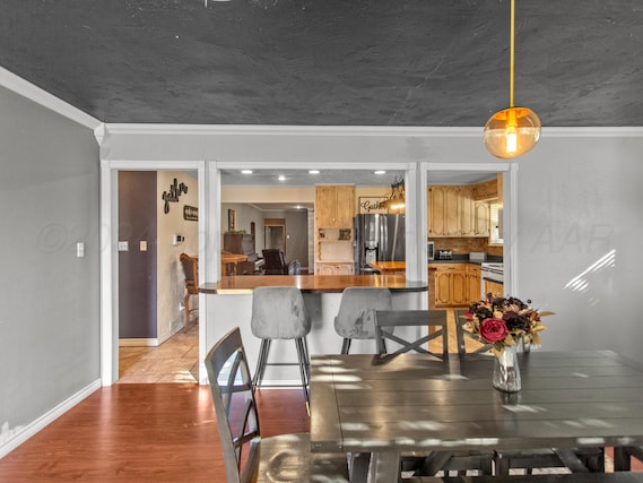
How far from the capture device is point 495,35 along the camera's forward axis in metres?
2.02

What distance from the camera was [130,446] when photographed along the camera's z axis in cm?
253

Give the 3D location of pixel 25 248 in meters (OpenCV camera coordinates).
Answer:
(-1.98, 0.05, 2.65)

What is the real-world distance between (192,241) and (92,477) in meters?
4.19

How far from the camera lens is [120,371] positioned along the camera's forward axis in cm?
395

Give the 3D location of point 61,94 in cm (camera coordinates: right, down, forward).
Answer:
(-186, -105, 284)

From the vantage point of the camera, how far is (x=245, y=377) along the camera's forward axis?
5.46 ft

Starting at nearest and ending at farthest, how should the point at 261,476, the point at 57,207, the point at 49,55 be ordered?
the point at 261,476 < the point at 49,55 < the point at 57,207

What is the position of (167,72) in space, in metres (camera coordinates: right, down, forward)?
(-0.97, -1.06, 2.49)

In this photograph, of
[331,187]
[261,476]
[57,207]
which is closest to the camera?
[261,476]

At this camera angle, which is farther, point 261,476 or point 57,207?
point 57,207

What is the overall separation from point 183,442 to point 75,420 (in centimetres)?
98

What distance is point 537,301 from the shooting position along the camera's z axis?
3.70 metres

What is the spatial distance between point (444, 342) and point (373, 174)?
4261 mm

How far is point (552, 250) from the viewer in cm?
371

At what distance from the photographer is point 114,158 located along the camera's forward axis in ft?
11.8

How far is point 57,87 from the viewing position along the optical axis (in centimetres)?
271

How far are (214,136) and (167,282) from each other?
2.32m

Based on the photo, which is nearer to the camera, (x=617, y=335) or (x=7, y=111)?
(x=7, y=111)

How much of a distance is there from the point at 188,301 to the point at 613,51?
5.28 m

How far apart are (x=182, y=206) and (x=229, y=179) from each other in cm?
151

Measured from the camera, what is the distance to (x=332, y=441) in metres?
1.21

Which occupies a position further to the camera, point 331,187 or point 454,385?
point 331,187
